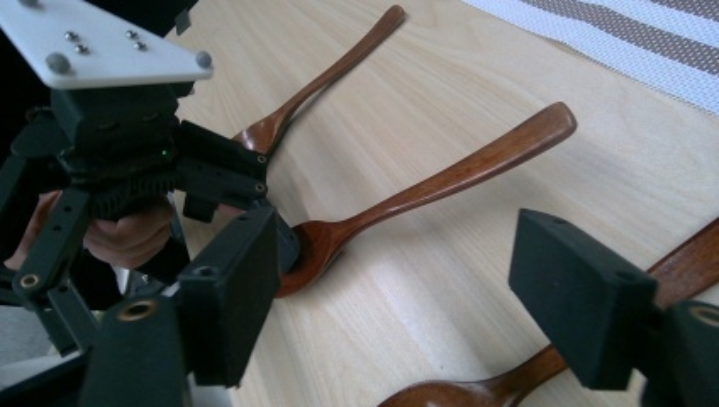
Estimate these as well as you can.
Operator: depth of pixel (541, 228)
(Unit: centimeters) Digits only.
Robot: 8.7
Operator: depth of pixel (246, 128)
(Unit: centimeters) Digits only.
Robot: 27.4
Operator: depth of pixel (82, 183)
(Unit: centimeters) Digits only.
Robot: 16.7
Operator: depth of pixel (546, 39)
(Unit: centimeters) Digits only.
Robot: 19.5
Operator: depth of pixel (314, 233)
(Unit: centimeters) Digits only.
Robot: 20.1
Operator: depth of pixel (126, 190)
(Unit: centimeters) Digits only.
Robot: 18.1
